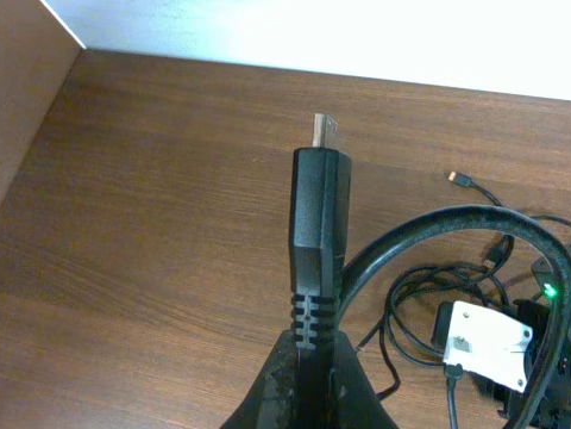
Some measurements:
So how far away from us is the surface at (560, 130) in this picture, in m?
About 0.514 m
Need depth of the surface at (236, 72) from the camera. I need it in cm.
About 64.8 cm
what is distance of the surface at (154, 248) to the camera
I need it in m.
About 0.555 m
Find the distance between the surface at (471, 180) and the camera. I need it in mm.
About 505 mm
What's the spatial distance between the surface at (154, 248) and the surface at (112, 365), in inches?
About 6.1 in
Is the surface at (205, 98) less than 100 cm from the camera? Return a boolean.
True
